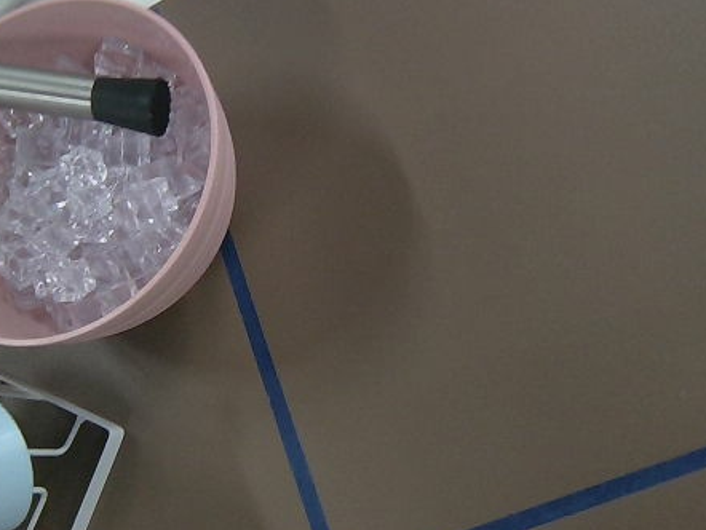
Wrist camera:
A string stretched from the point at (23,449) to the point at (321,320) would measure 171 mm.
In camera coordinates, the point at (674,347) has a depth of 384 mm.
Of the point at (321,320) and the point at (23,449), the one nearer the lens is the point at (23,449).
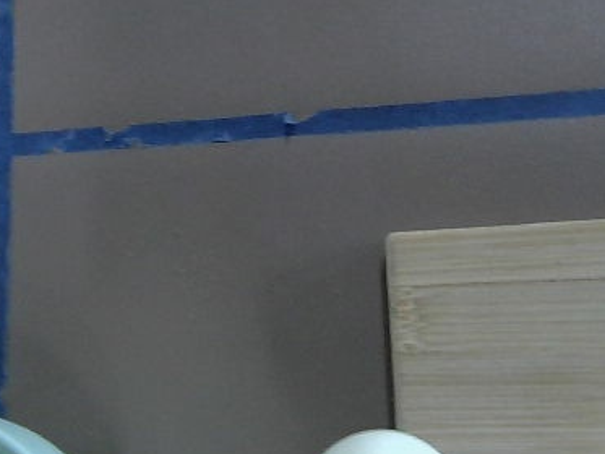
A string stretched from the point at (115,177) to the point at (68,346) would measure 72 mm.
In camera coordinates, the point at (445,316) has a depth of 264 mm.
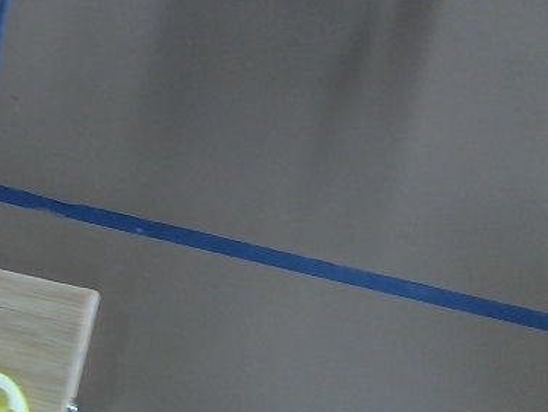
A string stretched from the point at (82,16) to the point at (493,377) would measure 321 mm.
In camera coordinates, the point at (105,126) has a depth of 390 mm.
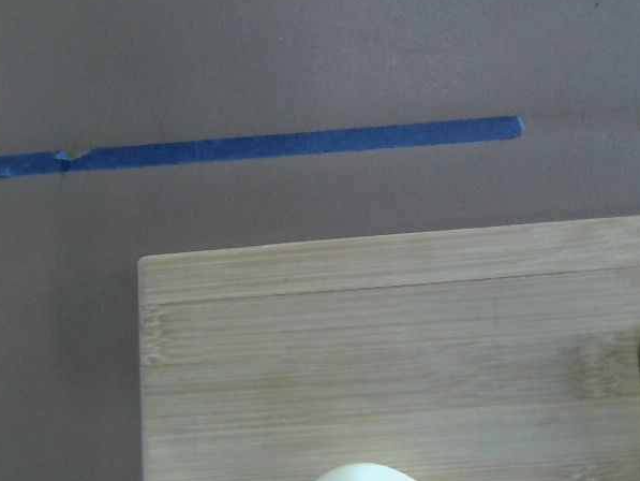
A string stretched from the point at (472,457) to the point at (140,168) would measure 177 mm.
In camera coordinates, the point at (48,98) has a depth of 221 mm.
